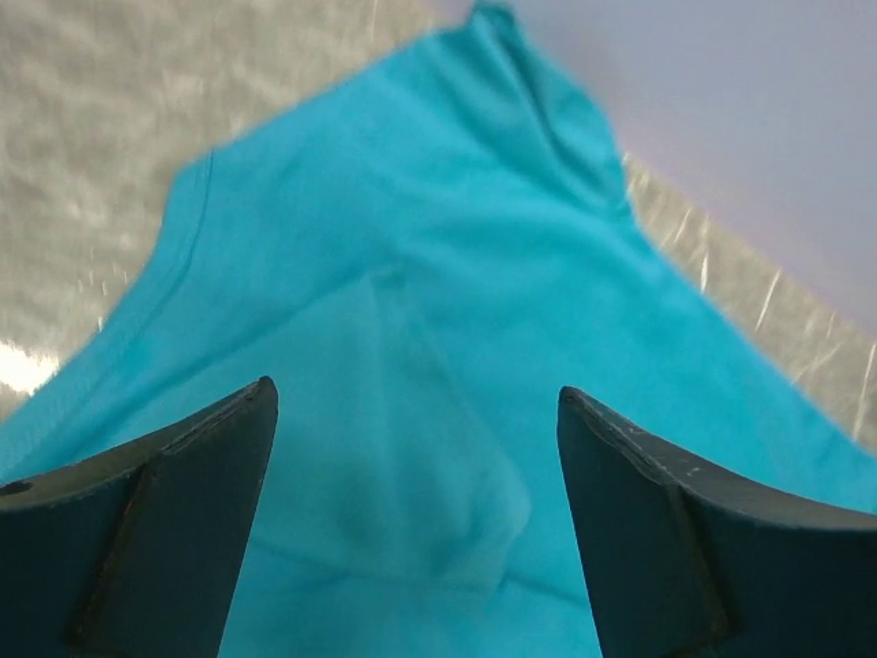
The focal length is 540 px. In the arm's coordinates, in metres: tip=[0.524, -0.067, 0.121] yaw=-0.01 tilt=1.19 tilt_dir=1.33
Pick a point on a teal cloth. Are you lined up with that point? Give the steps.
Teal cloth: at (418, 250)
Going straight down, the gripper lands at: (311, 420)
Error right in the image ≈ 0.046 m
Error up in the image ≈ 0.086 m
Image right, in the arm's axes = (cos(yaw), sin(yaw)) = (cos(-0.01), sin(-0.01)) = (1.000, -0.010)
Image up, in the arm's axes = (-sin(yaw), cos(yaw)) = (0.010, 1.000)
Move = error right × image right + error up × image up = 0.046 × (1.000, -0.010) + 0.086 × (0.010, 1.000) = (0.047, 0.086) m
Goal = tip + move = (0.524, -0.067) + (0.047, 0.086) = (0.571, 0.019) m
Distance to move = √(0.047² + 0.086²) = 0.098 m
Lined up (within 0.02 m)? 0.098 ≥ 0.02, so no
